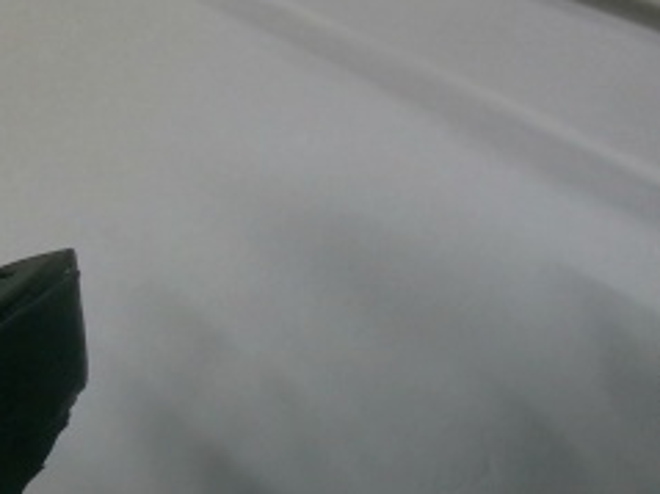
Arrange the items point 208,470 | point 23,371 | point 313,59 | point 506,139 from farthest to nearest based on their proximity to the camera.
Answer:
1. point 313,59
2. point 506,139
3. point 208,470
4. point 23,371

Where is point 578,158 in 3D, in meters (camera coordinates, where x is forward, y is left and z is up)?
(0.151, -0.062, 0.022)

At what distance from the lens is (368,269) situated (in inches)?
5.41

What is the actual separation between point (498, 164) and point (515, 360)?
0.052 m

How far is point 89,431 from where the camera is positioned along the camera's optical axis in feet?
0.397

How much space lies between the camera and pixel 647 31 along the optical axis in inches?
6.88

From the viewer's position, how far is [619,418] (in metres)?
0.116

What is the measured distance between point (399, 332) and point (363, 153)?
51 mm

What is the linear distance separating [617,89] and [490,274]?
70 millimetres

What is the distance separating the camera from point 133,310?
13.6 cm

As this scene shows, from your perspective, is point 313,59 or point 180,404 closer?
point 180,404

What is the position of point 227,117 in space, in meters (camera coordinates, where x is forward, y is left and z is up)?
(0.168, 0.029, 0.037)

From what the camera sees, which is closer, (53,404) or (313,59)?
(53,404)

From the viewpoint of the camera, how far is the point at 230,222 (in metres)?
0.148

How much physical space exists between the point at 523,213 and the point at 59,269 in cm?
10.4

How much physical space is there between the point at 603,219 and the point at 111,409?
11.7cm

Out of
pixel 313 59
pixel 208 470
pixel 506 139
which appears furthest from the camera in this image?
pixel 313 59

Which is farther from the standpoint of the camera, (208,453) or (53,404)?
(208,453)

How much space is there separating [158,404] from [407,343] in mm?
53

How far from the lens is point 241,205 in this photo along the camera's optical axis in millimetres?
150

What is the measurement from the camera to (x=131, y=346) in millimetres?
131

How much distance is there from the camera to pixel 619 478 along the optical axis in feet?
0.360

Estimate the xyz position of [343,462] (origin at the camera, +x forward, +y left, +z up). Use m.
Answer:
(0.115, -0.003, -0.041)
